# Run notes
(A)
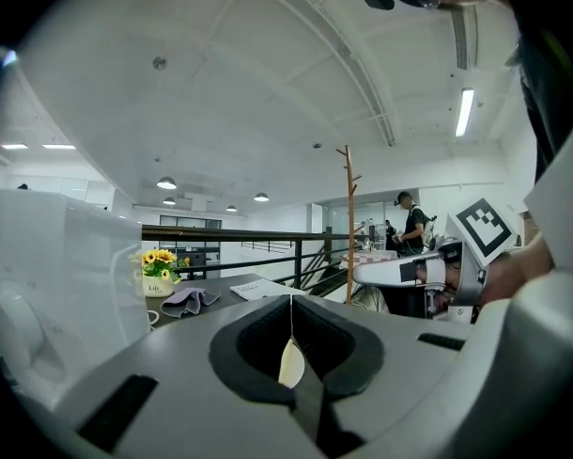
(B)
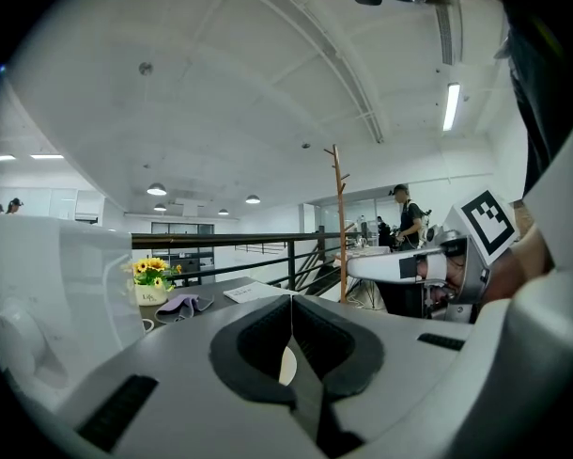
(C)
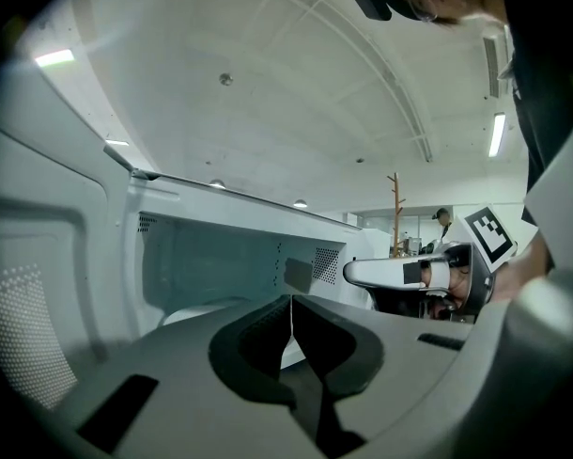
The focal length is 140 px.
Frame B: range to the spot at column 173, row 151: 10.2 feet.
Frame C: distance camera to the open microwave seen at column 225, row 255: 1.2 feet.
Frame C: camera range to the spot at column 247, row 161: 14.4 feet.
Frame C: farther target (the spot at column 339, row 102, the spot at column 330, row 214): The spot at column 330, row 214.
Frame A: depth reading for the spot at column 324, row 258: 13.7 feet.
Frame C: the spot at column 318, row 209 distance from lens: 18.3 feet.
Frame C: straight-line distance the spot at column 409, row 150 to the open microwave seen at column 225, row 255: 15.2 feet.
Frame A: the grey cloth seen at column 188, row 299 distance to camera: 1.2 feet.
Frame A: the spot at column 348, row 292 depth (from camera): 3.1 feet.
